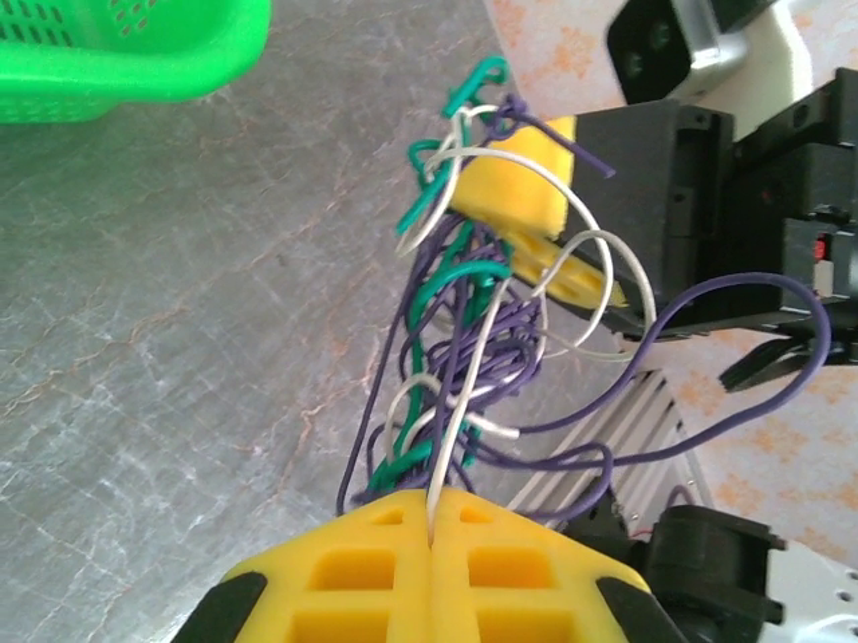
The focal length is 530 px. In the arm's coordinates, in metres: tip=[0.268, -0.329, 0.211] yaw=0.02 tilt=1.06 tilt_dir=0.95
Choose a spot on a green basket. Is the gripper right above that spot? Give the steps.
Green basket: at (75, 56)
Spot straight below the gripper: (105, 509)
Gap right in the image ≈ -0.056 m
Gap up in the image ≈ 0.133 m
Image right, in the arm's axes = (cos(yaw), sin(yaw)) = (cos(0.02), sin(0.02)) = (1.000, 0.020)
Image up, in the arm's axes = (-sin(yaw), cos(yaw)) = (-0.020, 1.000)
Move = gap right × image right + gap up × image up = -0.056 × (1.000, 0.020) + 0.133 × (-0.020, 1.000) = (-0.059, 0.132) m
Target = tip + move = (0.268, -0.329) + (-0.059, 0.132) = (0.209, -0.197) m
Length of the move = √((-0.059)² + 0.132²) = 0.145 m
Lined up (within 0.02 m)? 0.145 ≥ 0.02, so no
